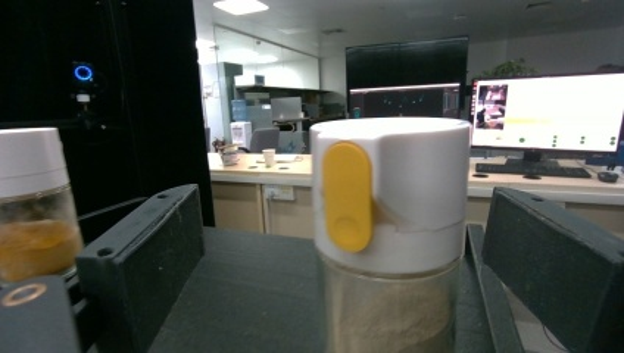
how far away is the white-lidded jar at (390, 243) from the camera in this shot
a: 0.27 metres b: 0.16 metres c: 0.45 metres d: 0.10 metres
d
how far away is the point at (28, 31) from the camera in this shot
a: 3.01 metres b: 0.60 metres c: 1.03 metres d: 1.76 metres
c
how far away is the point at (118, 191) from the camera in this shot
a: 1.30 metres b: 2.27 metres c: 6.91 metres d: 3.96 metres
a
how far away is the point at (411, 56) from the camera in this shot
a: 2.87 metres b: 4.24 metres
b
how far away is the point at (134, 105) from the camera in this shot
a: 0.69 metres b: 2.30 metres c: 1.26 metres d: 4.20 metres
c
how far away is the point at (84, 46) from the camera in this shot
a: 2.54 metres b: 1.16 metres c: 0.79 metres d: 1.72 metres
b
